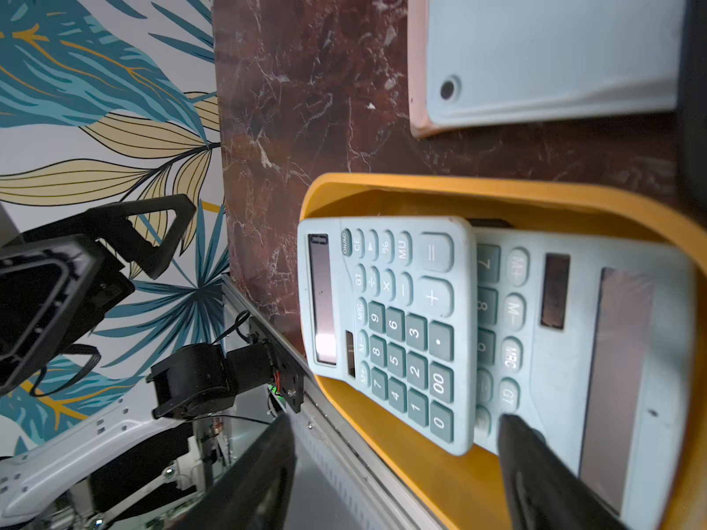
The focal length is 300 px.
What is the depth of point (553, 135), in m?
0.156
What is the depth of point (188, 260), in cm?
65.5
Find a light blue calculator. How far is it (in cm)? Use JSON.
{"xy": [471, 323], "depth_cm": 14.3}
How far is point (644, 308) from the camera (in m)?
0.111
